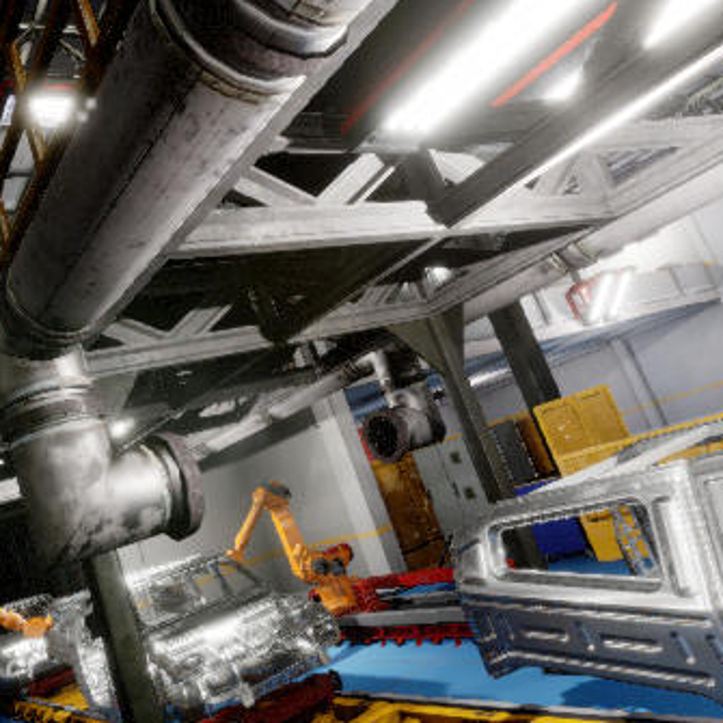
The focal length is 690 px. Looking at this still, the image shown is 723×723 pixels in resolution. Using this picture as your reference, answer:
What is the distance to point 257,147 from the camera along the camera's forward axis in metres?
2.43

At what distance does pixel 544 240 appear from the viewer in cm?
622

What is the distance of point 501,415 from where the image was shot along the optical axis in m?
33.9

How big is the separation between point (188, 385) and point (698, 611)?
5.14 meters

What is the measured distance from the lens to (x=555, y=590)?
3204mm

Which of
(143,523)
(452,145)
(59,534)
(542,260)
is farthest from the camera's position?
(542,260)

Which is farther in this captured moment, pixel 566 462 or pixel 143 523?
pixel 566 462

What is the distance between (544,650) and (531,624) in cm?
11

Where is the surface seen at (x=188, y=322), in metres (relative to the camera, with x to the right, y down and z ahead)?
(-1.39, -0.31, 5.33)

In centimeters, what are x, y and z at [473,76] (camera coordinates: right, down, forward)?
(54, -146, 363)

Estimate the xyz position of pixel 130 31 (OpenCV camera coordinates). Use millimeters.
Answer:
(-651, -930, 1822)

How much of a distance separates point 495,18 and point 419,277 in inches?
164

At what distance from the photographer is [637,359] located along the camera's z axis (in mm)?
29131

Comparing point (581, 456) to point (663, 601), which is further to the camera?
point (581, 456)

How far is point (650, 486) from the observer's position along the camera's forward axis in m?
2.99

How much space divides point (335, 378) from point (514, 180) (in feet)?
16.1

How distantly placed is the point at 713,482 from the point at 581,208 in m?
3.17

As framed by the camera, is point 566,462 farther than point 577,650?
Yes

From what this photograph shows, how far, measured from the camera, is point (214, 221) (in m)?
3.26

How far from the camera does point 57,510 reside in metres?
3.15

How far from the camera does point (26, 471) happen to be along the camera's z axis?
320 cm

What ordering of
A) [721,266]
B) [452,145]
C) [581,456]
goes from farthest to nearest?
[721,266], [581,456], [452,145]

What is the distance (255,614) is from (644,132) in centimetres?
587
